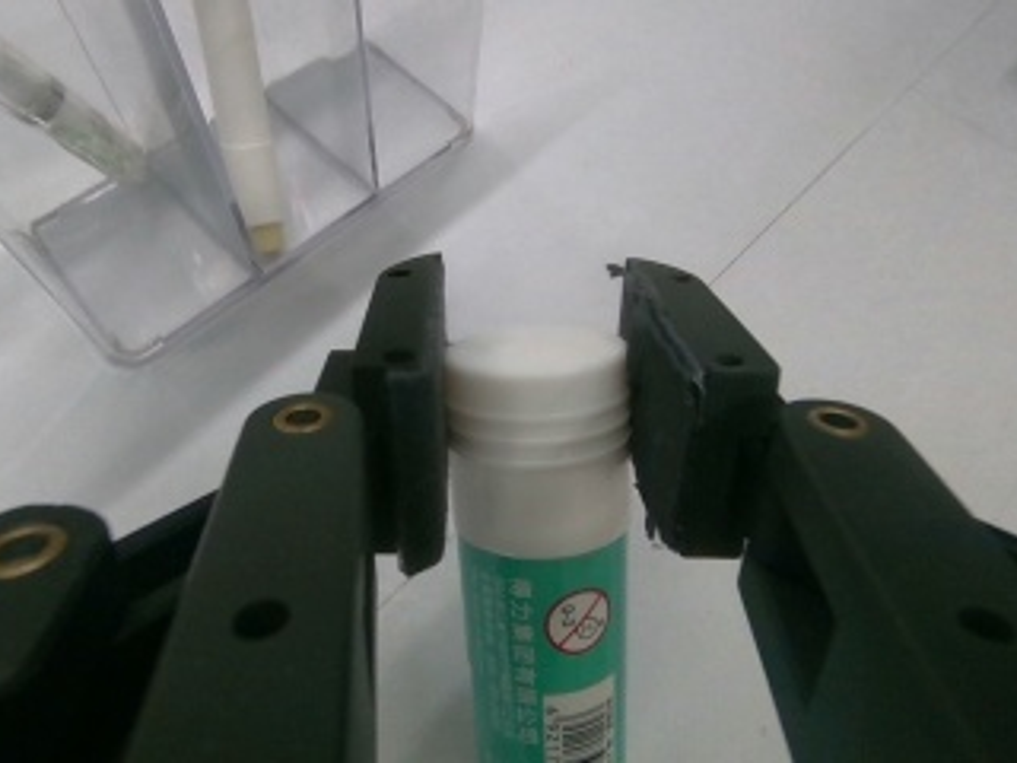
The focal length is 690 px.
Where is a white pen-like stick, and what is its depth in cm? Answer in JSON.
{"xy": [255, 192], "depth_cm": 16.4}
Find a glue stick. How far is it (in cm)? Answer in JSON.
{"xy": [538, 481], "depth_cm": 9.1}
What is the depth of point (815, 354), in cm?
18.9
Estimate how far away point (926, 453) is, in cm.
17.8
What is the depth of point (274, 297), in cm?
18.5
